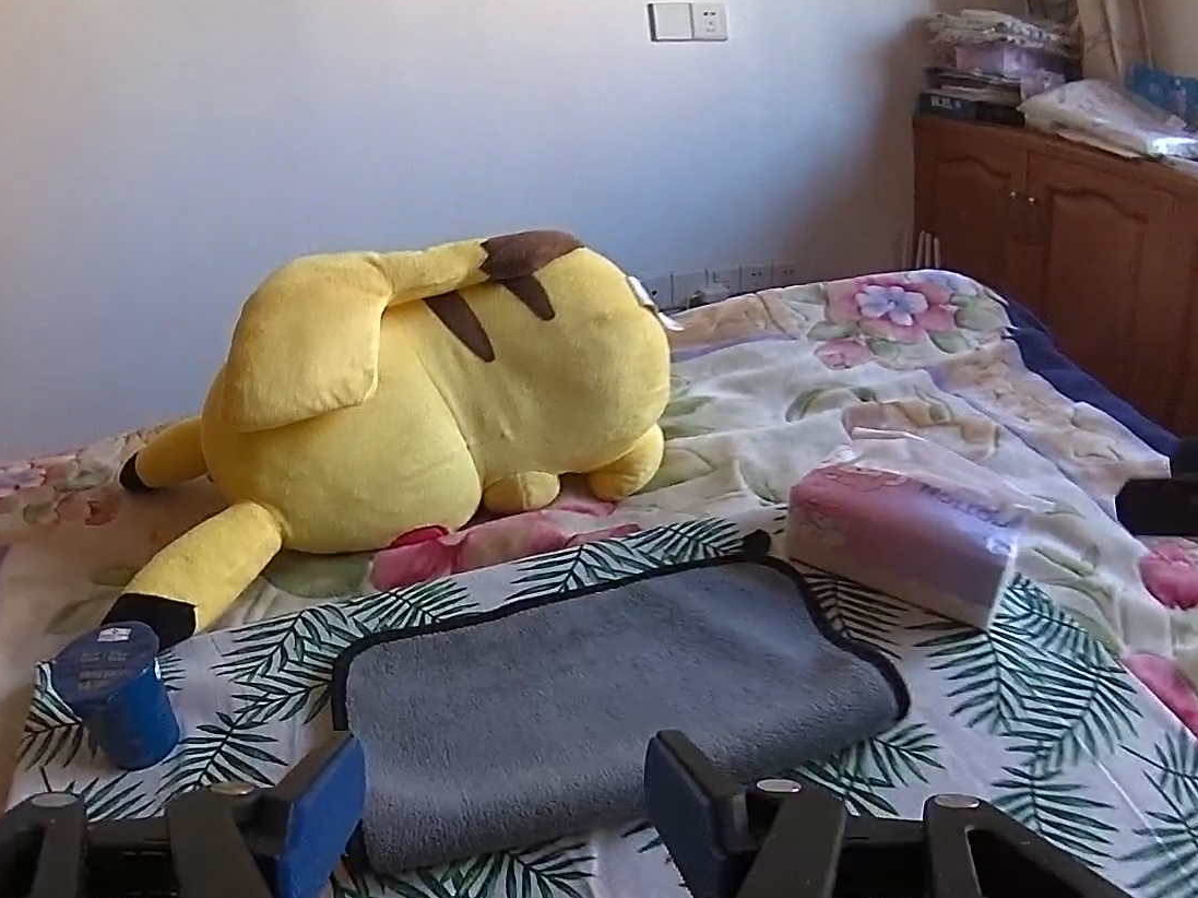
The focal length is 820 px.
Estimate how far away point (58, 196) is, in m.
1.293
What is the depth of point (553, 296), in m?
0.618
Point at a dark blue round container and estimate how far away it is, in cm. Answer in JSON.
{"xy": [105, 674], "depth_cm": 40.8}
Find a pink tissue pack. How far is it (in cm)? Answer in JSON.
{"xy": [899, 517], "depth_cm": 47.1}
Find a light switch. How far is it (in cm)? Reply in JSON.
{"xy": [668, 19], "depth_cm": 135.9}
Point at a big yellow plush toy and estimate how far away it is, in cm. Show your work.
Location: (383, 393)
Opposite edges: (313, 257), (403, 533)
Apparent size = sqrt((403 - 313)**2 + (533 - 257)**2) = 290 px
Real size ~ 22.6 cm
Depth = focal length * real size / apparent size = 820 * 22.6 / 290 = 63.9 cm
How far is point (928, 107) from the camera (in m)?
1.482
